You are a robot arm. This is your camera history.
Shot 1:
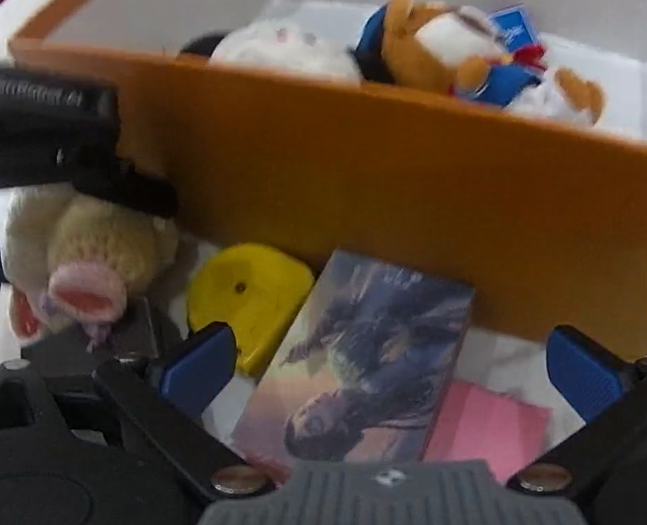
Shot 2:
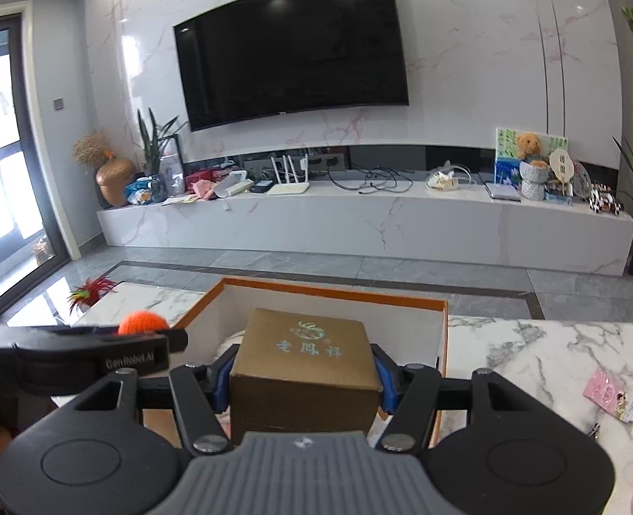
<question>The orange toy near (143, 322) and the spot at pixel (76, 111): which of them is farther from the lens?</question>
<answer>The spot at pixel (76, 111)</answer>
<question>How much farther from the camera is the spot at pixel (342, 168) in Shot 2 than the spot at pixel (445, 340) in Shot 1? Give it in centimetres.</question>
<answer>144.0 cm</answer>
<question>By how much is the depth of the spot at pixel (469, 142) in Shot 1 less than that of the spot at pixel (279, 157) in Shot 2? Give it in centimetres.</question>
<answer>153.0 cm</answer>
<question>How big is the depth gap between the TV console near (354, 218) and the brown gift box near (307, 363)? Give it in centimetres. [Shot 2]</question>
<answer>135.1 cm</answer>
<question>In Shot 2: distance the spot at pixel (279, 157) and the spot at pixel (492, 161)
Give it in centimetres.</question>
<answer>111.2 cm</answer>
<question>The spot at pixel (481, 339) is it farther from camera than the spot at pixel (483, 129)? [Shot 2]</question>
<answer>No</answer>
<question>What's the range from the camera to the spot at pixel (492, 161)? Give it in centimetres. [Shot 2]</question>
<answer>136.5 cm</answer>
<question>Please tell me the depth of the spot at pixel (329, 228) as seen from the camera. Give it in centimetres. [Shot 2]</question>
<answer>151.9 cm</answer>
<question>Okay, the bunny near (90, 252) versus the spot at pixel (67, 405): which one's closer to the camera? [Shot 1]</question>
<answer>The spot at pixel (67, 405)</answer>
